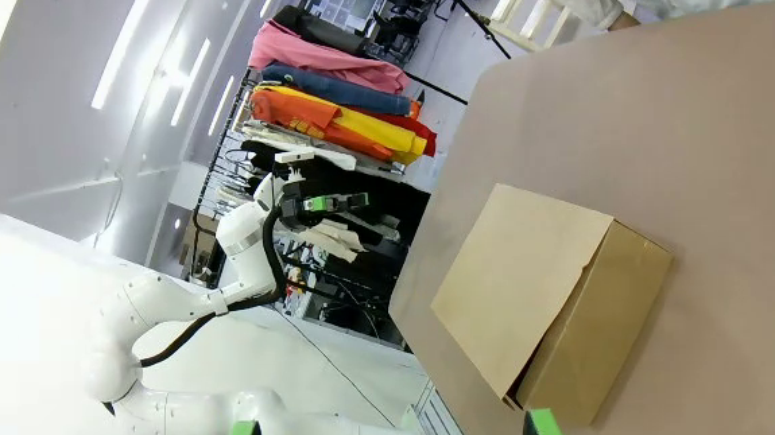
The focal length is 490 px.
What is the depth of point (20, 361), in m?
1.738
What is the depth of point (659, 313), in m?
0.389
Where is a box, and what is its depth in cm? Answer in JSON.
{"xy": [550, 287], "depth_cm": 41.3}
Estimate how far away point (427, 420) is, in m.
1.030
